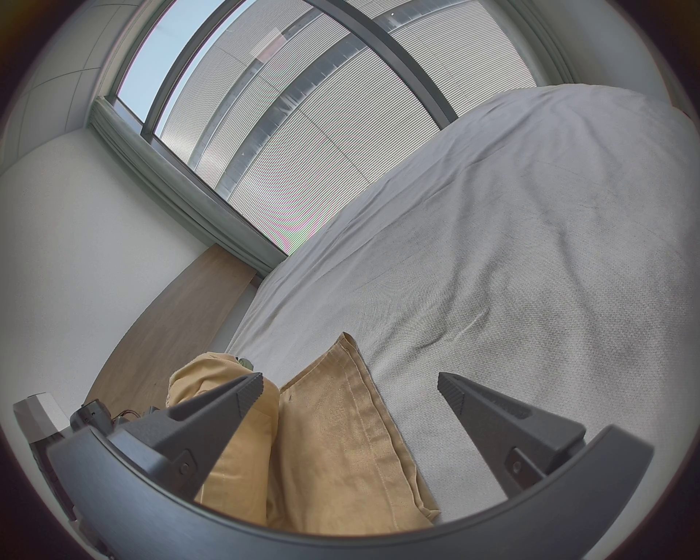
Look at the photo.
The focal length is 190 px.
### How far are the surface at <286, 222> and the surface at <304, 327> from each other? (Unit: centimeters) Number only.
104.2

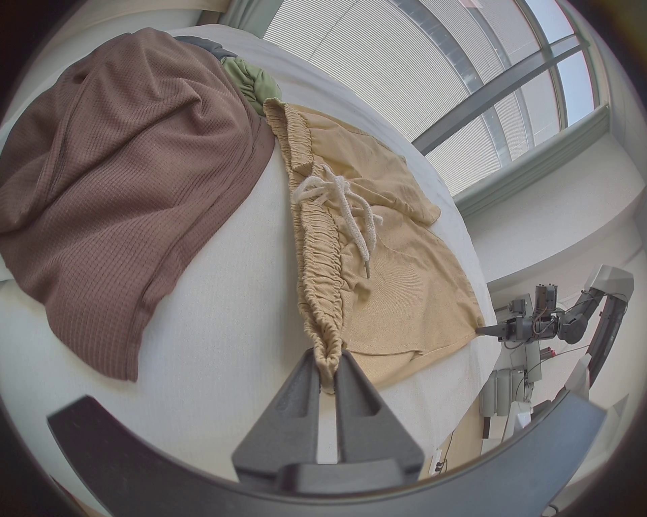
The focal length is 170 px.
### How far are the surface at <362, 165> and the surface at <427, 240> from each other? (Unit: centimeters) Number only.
19.0

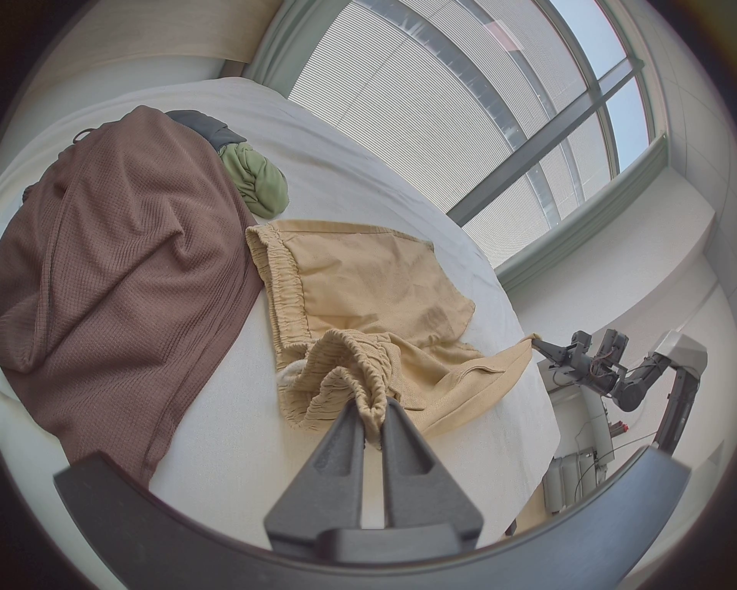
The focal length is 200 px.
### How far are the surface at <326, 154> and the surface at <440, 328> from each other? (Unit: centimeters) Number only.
52.0

